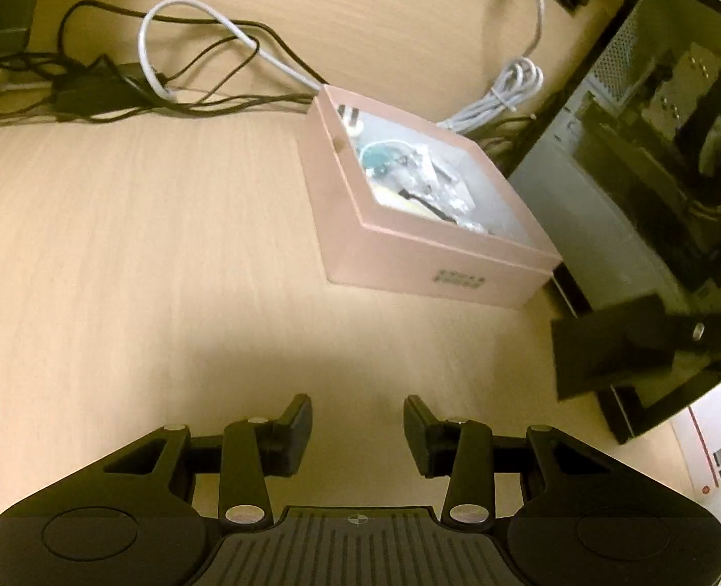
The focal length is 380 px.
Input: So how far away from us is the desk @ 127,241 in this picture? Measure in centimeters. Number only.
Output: 20.2
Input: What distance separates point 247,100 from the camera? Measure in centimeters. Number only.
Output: 37.8
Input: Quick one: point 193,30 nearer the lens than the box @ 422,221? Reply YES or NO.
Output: NO
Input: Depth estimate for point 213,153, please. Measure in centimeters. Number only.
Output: 29.6
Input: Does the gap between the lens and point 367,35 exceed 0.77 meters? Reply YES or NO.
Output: NO
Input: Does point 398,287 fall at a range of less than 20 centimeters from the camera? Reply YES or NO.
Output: NO
